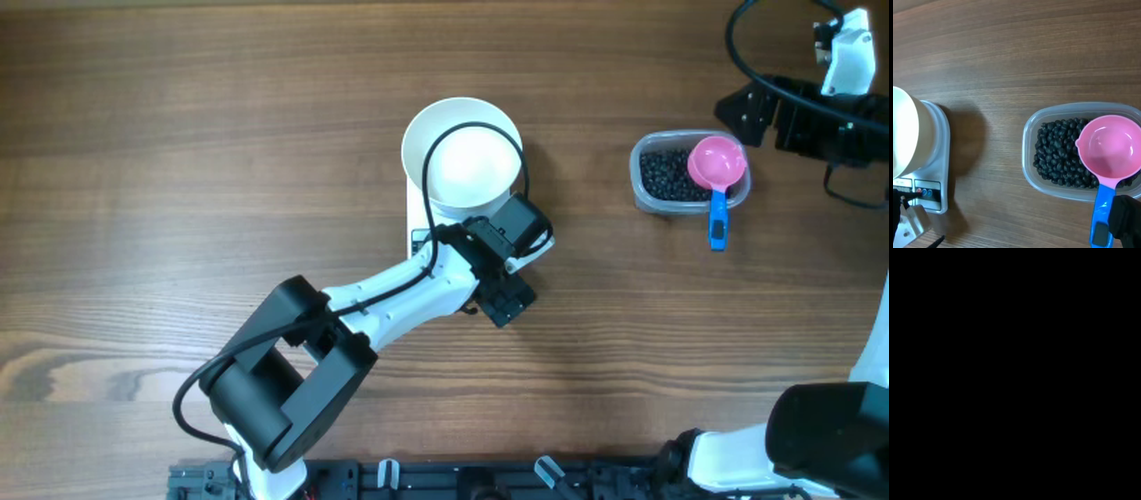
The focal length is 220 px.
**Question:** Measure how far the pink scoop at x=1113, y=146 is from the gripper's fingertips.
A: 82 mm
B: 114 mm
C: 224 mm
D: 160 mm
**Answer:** C

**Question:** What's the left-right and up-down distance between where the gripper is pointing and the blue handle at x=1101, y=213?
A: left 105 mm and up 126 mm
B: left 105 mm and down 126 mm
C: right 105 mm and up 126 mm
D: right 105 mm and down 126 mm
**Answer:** D

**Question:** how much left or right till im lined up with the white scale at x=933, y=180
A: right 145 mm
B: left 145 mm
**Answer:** B

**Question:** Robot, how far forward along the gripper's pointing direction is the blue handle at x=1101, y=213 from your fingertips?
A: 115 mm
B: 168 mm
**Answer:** A

